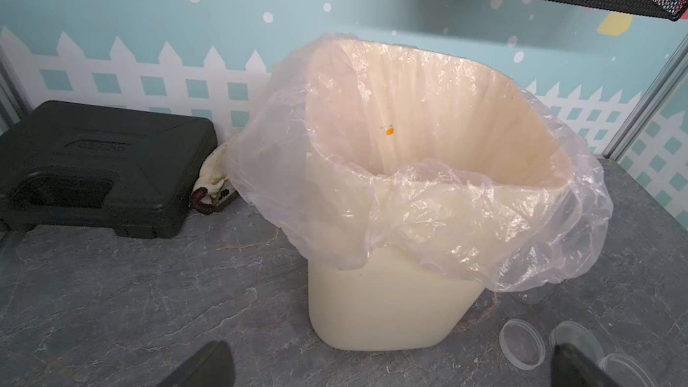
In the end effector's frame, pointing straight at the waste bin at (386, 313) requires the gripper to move down.
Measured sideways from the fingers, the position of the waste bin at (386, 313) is 2 millimeters left.
